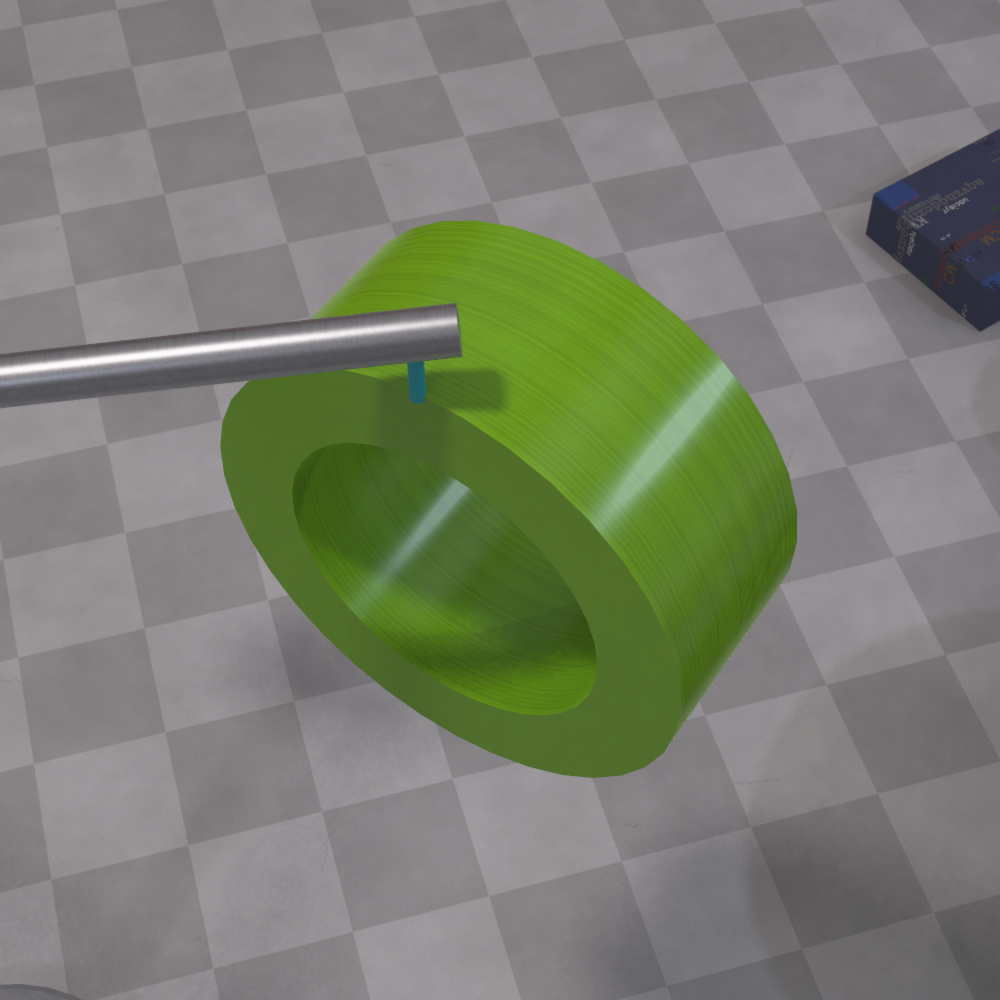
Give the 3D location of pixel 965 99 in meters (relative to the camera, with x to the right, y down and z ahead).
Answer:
(0.240, -0.206, 0.965)

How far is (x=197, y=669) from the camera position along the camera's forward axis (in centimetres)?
74.8

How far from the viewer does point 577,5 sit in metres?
1.016

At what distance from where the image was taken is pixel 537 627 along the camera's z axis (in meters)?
0.424

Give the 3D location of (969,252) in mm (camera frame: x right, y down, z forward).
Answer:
(214, -113, 855)

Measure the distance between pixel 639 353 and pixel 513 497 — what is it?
0.122 ft

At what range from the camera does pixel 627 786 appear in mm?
714

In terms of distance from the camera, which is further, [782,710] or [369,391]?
[782,710]

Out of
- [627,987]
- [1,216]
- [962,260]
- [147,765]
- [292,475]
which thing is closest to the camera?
[292,475]

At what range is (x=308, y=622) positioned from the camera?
76.2 cm

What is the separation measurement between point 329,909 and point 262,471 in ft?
1.070

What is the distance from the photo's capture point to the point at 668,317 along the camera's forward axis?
1.185ft

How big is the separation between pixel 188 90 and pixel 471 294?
2.154 ft

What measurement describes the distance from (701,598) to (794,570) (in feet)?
1.407

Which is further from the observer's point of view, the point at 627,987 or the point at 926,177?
the point at 926,177

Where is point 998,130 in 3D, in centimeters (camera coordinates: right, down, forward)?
(24.2, -17.9, 90.8)

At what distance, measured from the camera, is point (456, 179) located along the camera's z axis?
3.047ft

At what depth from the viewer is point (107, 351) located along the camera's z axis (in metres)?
0.328

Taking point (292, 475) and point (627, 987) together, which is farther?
point (627, 987)

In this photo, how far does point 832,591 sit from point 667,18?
383 millimetres

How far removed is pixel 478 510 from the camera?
17.31 inches

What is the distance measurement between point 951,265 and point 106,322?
39.0 centimetres

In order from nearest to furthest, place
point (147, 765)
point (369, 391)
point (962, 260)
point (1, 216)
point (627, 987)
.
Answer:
1. point (369, 391)
2. point (627, 987)
3. point (147, 765)
4. point (962, 260)
5. point (1, 216)
